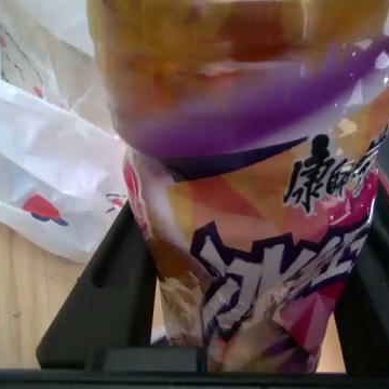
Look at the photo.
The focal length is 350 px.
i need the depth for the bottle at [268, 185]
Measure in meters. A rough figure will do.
approx. 0.06 m
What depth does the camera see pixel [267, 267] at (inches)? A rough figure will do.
approx. 3 in
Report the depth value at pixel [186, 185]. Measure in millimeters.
approx. 67 mm
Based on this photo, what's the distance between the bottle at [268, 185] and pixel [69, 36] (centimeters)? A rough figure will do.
approx. 36 cm
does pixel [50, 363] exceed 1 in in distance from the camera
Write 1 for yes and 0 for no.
1
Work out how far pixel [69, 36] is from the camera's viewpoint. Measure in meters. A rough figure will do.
approx. 0.36 m
